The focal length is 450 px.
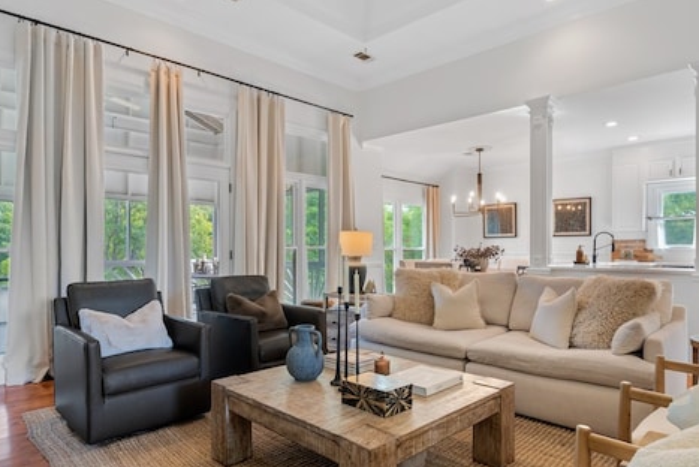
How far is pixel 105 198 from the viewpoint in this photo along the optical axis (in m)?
4.22

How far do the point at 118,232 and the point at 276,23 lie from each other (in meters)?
2.73

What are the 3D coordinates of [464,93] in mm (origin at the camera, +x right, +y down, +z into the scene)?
(1357, -1651, 5392)

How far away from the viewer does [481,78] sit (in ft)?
17.2

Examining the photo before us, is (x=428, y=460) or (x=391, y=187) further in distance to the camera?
(x=391, y=187)

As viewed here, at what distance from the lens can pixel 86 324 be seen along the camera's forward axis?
282 centimetres

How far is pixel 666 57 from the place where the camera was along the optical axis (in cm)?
408

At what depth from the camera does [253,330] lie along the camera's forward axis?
3.31 meters

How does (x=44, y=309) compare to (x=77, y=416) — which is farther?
(x=44, y=309)

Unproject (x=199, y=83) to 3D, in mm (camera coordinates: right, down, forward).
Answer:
(-1621, -1619, 4834)

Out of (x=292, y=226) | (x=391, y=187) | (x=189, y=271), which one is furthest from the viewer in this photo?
(x=391, y=187)

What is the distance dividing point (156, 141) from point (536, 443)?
13.3ft

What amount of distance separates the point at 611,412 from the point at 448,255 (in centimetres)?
694

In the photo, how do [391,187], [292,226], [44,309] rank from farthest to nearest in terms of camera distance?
[391,187] > [292,226] > [44,309]

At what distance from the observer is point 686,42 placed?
3992mm

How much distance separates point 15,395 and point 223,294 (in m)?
1.70

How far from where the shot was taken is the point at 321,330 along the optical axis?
12.4ft

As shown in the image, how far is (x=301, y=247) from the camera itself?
5.98m

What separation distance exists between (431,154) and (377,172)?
4.29 feet

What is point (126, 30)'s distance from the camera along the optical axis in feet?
14.0

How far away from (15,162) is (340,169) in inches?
147

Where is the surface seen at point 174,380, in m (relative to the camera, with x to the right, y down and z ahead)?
(-1.12, 0.94, 2.80)
